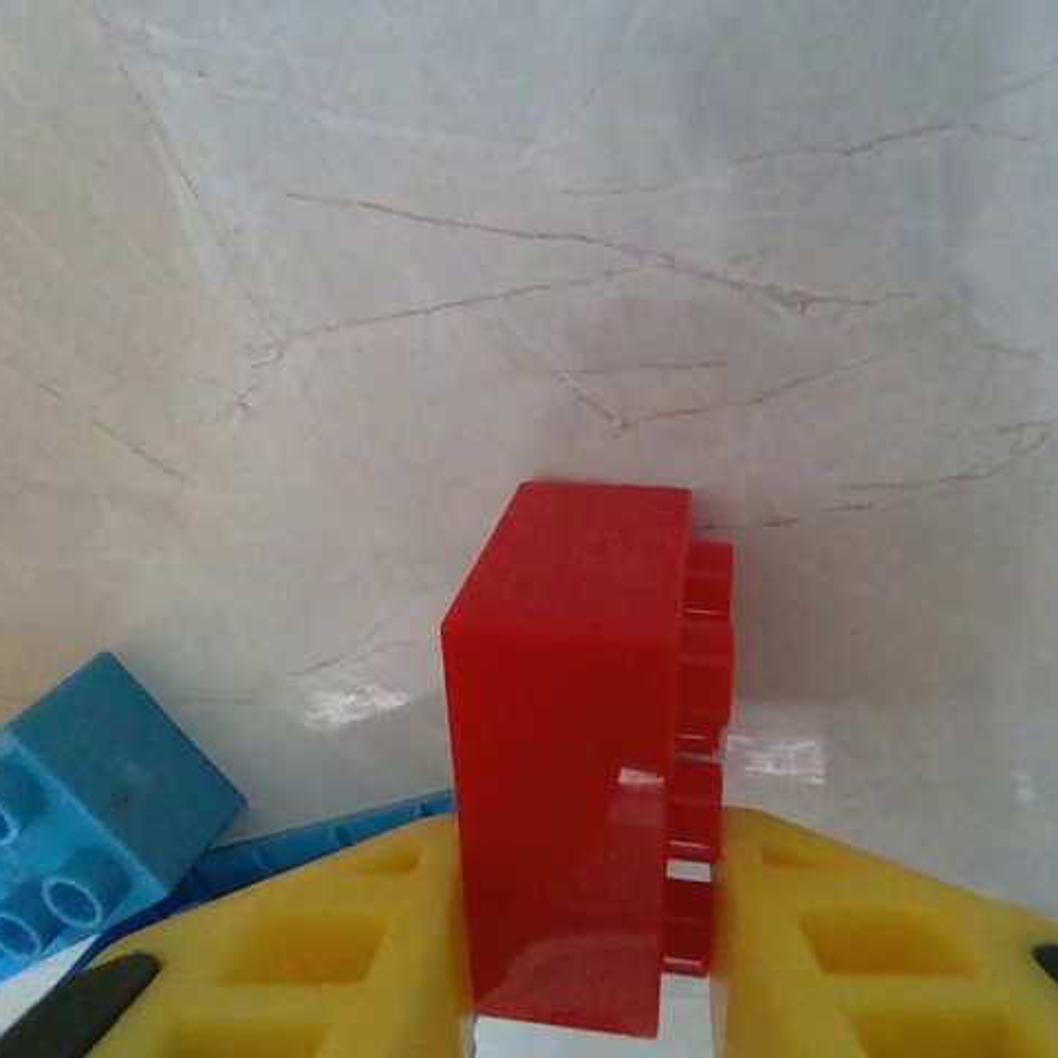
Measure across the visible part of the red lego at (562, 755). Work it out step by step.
Physical size ≈ 2.6 cm
Opposite edges: (451, 748), (717, 766)
Size in pixels = √((717 − 451)² + (766 − 748)²) = 267 px
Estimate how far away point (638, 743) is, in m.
0.073
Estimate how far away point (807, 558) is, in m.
0.095
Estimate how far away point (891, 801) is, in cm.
10.6
